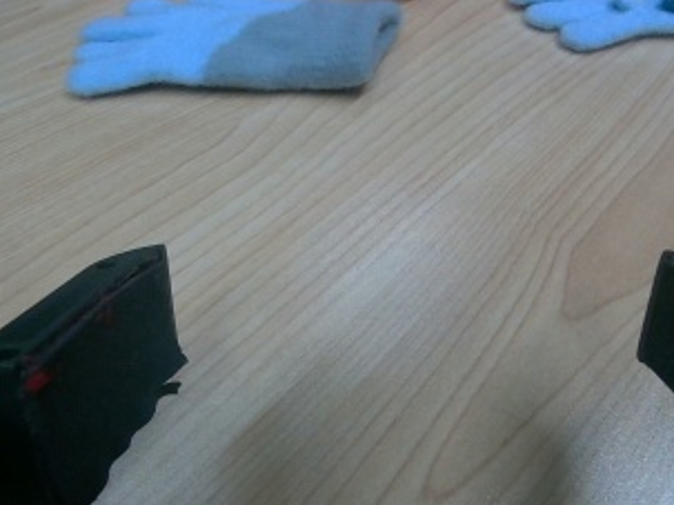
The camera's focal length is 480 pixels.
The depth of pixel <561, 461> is 104 mm.
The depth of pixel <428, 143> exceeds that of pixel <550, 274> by 36 mm.
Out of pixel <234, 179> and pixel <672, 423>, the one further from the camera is pixel <234, 179>.
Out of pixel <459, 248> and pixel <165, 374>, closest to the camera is pixel <165, 374>.
